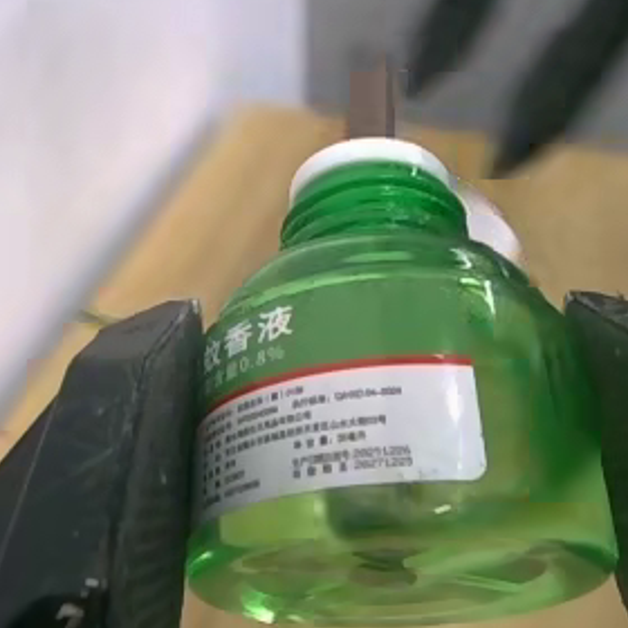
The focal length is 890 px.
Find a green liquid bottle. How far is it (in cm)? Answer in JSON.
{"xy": [400, 465], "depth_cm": 7.4}
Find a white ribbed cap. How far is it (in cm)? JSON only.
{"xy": [351, 151], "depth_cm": 10.4}
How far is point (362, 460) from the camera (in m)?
0.074
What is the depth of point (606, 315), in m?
0.088
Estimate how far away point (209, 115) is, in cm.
60.8
